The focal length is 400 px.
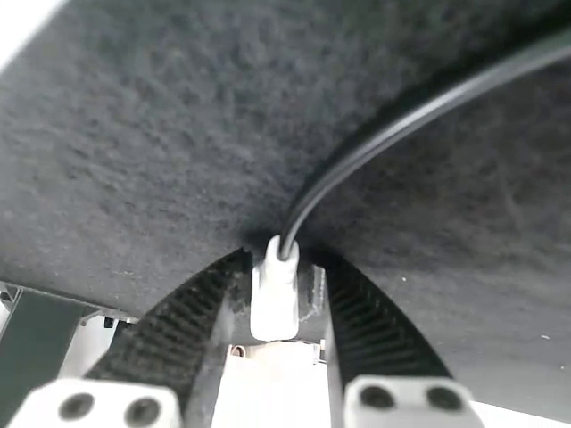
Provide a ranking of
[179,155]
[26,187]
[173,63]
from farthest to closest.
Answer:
[26,187] → [179,155] → [173,63]

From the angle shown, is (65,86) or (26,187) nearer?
(65,86)

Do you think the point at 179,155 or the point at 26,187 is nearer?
the point at 179,155

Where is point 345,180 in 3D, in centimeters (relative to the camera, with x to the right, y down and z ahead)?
(1.3, -0.6, 8.2)

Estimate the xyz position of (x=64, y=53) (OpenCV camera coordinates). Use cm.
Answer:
(-3.2, -2.3, 6.1)

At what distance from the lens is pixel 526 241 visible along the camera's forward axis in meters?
0.091

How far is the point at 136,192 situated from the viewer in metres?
0.100

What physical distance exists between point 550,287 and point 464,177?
0.063 m

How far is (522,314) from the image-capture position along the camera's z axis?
0.452 ft

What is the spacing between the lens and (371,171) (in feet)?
0.254

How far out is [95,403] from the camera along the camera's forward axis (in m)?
0.074

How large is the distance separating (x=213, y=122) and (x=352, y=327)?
58mm

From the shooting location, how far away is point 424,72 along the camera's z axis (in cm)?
5.4

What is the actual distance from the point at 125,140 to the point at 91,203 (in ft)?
0.131

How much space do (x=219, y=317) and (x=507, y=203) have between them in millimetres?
69

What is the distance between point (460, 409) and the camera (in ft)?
0.242

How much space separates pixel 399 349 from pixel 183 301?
5.3 cm

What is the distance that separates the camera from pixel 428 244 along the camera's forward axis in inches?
4.01

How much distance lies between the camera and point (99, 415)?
0.233 ft

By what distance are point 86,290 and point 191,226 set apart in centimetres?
13.1

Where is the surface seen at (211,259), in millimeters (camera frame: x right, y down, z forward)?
(-24, 18, 139)

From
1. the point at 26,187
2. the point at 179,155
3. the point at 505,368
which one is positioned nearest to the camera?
the point at 179,155
